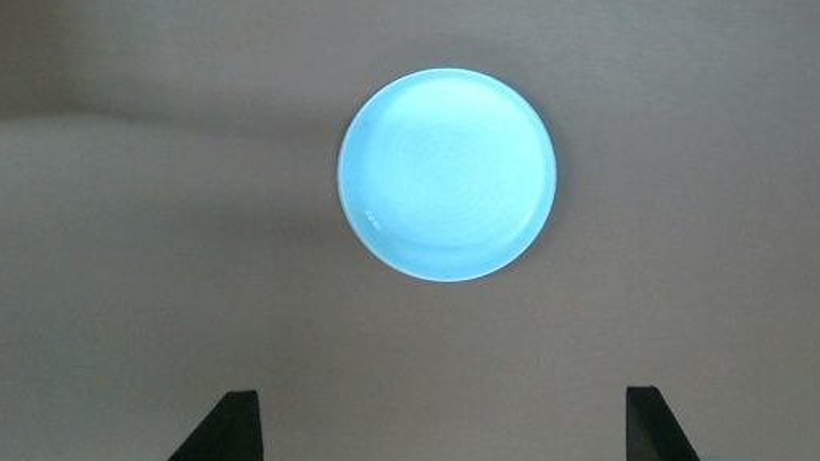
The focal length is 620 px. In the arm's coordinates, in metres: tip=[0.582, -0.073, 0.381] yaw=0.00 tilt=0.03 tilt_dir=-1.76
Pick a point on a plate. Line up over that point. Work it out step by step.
Plate: pixel (446, 156)
Going straight down, the gripper lands at: (470, 178)
Gap right in the picture ≈ -0.020 m
Gap up in the picture ≈ 0.020 m
Picture right, in the arm's axes = (cos(yaw), sin(yaw)) = (cos(0.00), sin(0.00)) = (1.000, 0.000)
Picture up, in the arm's axes = (-sin(yaw), cos(yaw)) = (0.000, 1.000)
Move = gap right × picture right + gap up × picture up = -0.020 × (1.000, 0.000) + 0.020 × (0.000, 1.000) = (-0.020, 0.020) m
Target = tip + move = (0.582, -0.073) + (-0.020, 0.020) = (0.562, -0.053) m
Length of the move = √((-0.020)² + 0.020²) = 0.028 m
Lined up before moving (within 0.02 m)? 0.028 ≥ 0.02, so no
